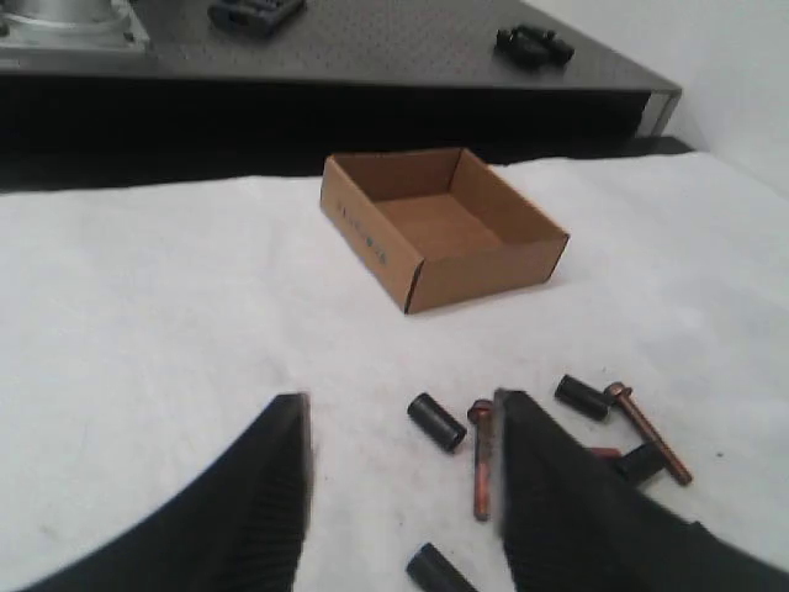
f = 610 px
deeper of the black sleeve seen at column 438, row 423 and the open-topped cardboard box seen at column 481, row 270: The open-topped cardboard box
estimated width of the open-topped cardboard box seen at column 481, row 270: 7.0 in
the copper-coloured bolt seen at column 481, row 448 depth from viewpoint: 14.0 in
